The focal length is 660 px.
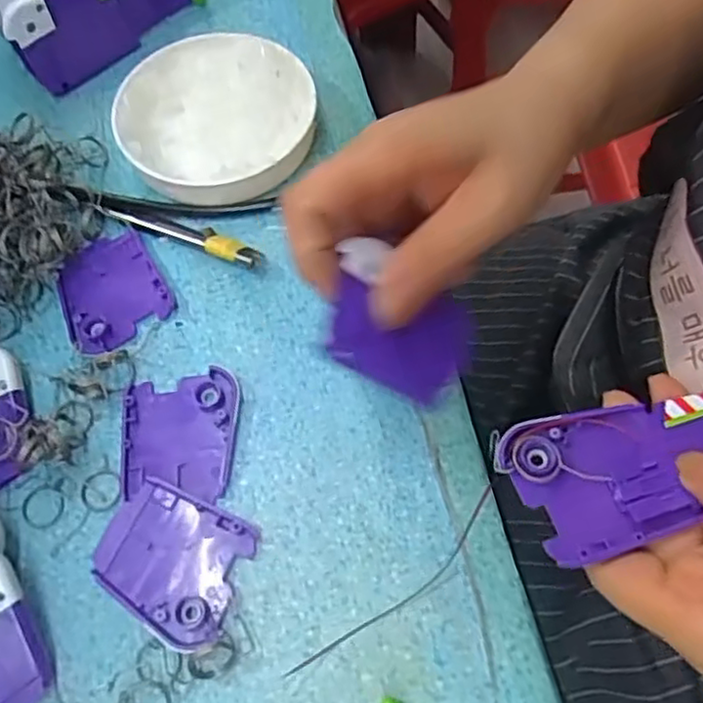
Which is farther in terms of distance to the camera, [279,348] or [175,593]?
[279,348]

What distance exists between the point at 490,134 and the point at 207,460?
0.179m

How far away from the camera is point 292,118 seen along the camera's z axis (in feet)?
1.130

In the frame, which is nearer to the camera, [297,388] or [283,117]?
[297,388]

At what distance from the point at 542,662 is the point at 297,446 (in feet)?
0.419

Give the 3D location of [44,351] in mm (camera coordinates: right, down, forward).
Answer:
(-151, 0, 319)

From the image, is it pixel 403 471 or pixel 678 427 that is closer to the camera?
pixel 678 427

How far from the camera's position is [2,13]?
0.342 meters

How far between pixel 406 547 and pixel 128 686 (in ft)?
0.400

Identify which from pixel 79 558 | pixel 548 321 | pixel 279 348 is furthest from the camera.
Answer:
pixel 548 321

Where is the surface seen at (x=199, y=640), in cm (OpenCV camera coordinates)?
(-6.0, 11.3, 26.2)

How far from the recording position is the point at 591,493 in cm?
24.9

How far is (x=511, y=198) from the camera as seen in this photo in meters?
0.237

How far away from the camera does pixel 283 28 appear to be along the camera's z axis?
0.398 meters

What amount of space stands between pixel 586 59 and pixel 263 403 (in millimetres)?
202

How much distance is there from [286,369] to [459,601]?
12.4 cm

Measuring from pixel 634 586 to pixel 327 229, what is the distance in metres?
0.158

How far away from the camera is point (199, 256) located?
333mm

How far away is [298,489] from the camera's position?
0.957 feet

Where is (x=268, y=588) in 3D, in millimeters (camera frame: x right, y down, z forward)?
(-34, 97, 276)

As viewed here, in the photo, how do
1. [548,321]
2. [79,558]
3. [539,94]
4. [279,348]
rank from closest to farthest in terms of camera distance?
[539,94] < [79,558] < [279,348] < [548,321]

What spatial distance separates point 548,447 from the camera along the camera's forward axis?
25.8 centimetres

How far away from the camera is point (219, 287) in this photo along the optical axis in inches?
12.92
